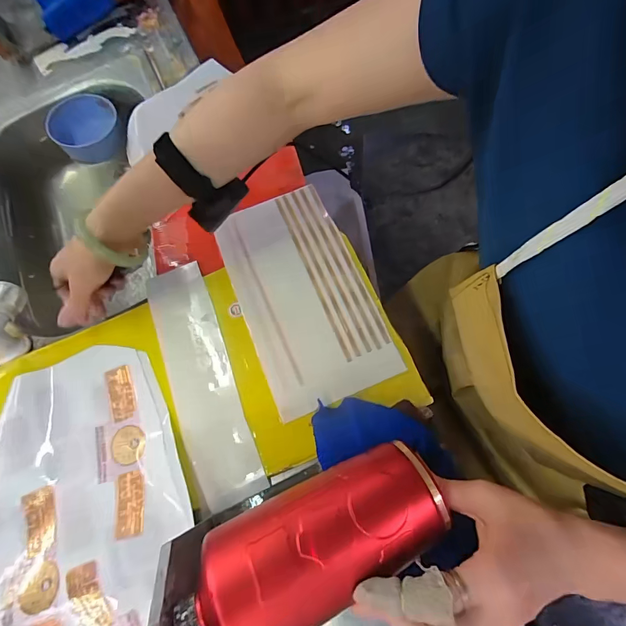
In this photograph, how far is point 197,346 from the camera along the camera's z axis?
0.419 meters

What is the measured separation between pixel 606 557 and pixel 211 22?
1088 millimetres

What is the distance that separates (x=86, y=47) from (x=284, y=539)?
842mm

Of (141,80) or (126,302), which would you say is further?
(141,80)

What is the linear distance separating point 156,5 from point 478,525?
884 millimetres

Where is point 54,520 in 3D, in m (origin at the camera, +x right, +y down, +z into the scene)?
(-0.265, 0.213, 0.361)

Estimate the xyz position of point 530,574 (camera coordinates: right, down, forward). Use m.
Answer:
(0.139, 0.168, 0.226)

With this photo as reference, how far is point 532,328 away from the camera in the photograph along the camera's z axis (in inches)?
8.92

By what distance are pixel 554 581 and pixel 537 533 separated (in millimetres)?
28

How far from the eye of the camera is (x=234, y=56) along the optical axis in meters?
0.876

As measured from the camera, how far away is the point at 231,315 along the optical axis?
16.60 inches

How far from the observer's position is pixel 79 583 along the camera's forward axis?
33.5 centimetres

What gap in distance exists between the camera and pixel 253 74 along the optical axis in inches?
11.73

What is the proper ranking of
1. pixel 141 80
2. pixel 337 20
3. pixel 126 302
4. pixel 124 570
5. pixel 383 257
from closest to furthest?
pixel 337 20 < pixel 124 570 < pixel 126 302 < pixel 141 80 < pixel 383 257

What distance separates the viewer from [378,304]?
0.406m

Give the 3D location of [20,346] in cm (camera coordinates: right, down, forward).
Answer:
(-36.2, 4.2, 43.6)

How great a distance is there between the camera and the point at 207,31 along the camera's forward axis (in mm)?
811

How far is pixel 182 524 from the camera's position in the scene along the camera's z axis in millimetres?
339

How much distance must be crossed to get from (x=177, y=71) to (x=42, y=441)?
23.03 inches

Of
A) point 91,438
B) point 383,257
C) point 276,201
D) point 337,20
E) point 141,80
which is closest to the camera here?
point 337,20

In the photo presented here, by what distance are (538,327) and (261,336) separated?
0.282 meters

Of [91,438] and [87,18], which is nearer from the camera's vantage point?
[91,438]

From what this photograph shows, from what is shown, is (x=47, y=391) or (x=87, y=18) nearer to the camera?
(x=47, y=391)
